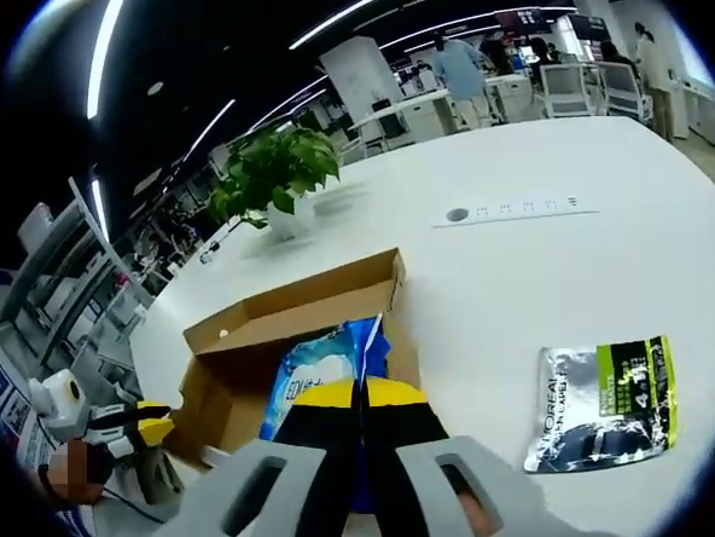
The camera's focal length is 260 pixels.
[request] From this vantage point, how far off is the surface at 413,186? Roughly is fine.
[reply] 60 cm, roughly.
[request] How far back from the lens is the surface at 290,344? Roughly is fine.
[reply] About 25 cm.
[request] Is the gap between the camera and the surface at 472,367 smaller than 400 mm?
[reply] Yes
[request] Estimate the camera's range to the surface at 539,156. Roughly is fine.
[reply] Approximately 44 cm.
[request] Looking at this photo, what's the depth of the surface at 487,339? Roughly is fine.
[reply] Roughly 23 cm.
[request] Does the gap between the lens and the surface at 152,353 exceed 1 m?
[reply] No
